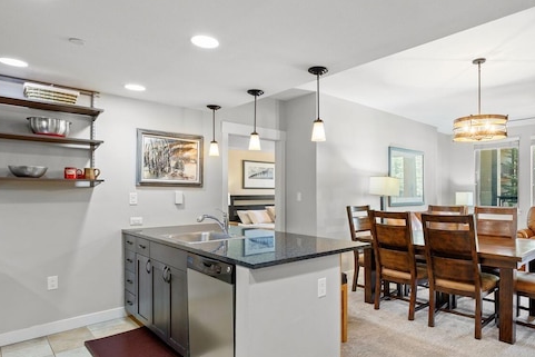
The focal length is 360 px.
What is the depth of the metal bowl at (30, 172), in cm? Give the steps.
Edges: (8, 170), (46, 171)
Actual size ≈ 30.1 cm
Apparent size = √((46 - 8)² + (171 - 170)²) = 38 px
Depth = focal length × actual size / apparent size = 360 × 30.1 / 38 = 285.2 cm
